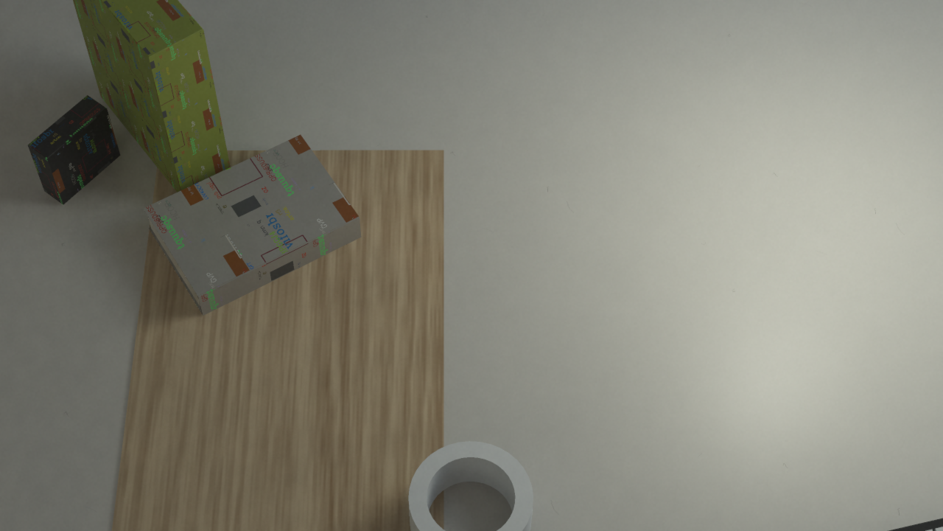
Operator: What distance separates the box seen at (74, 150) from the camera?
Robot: 5.1 feet
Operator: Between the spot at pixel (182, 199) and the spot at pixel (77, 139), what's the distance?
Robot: 0.4 feet
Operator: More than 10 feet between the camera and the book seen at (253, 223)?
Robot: no
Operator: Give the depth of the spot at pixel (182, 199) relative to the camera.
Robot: 5.1 feet
